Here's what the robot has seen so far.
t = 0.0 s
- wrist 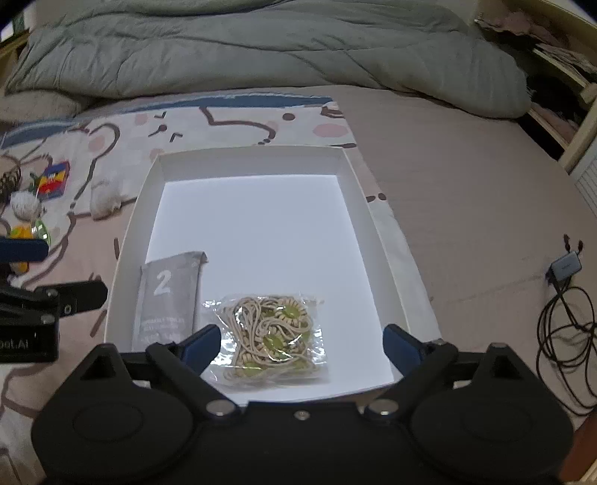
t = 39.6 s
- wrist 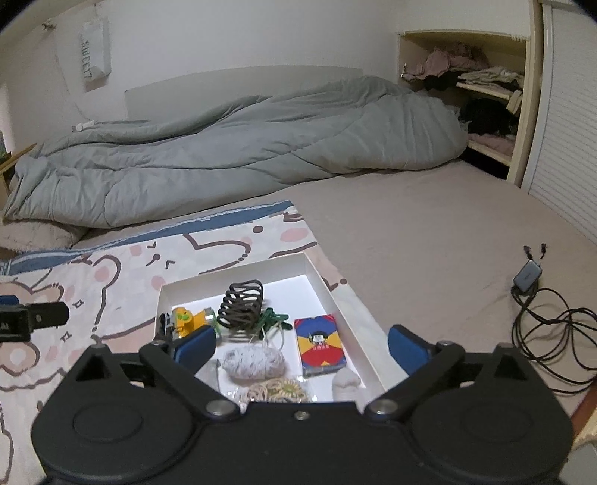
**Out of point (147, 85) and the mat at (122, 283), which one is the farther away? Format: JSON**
{"estimate": "point (147, 85)"}

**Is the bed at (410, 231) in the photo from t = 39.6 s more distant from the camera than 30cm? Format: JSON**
{"estimate": true}

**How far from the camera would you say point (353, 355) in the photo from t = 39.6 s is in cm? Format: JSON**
{"estimate_cm": 35.2}

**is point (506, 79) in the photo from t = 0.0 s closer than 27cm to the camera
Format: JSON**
{"estimate": false}

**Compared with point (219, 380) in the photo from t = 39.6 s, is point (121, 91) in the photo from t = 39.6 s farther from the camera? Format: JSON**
{"estimate": true}

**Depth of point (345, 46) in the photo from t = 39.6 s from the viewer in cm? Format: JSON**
{"estimate_cm": 108.2}

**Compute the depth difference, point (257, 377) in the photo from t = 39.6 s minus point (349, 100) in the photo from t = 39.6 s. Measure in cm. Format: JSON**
{"estimate_cm": -71.8}

